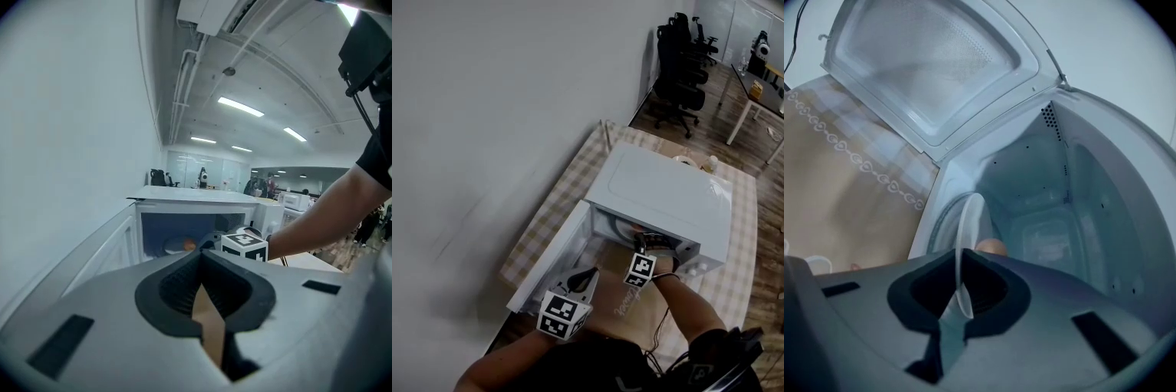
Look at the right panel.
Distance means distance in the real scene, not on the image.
Operator: The spot at x=898, y=182 to the spot at x=982, y=186, how far? Tell me briefly.
Robot: Looks like 15.5 centimeters.
Operator: Would you say the spot at x=994, y=120 sits under 32 centimeters away from the camera?
Robot: Yes
Operator: How far back from the lens is the spot at x=906, y=193? Answer in a sentence.
Robot: The camera is 15.1 centimeters from the spot at x=906, y=193.
Operator: camera to the spot at x=898, y=182 distance pls
Tell me briefly.
Robot: 14.3 centimeters or so.
Operator: If you measured straight from the spot at x=906, y=193 to the spot at x=1055, y=174 with a ruler, what would you get? Tell me briefly.
Robot: Approximately 26.4 centimeters.
Operator: Compute the depth of the spot at x=873, y=181 in camera coordinates. Answer in a sentence.
Robot: The spot at x=873, y=181 sits about 11.3 centimeters away.
Operator: Of the spot at x=915, y=189 and the spot at x=982, y=186, which one is farther from the camera? Answer in a sentence.
Robot: The spot at x=982, y=186 sits farther back.
Operator: depth of the spot at x=1055, y=174
Tell me briefly.
Robot: Roughly 20.8 centimeters.
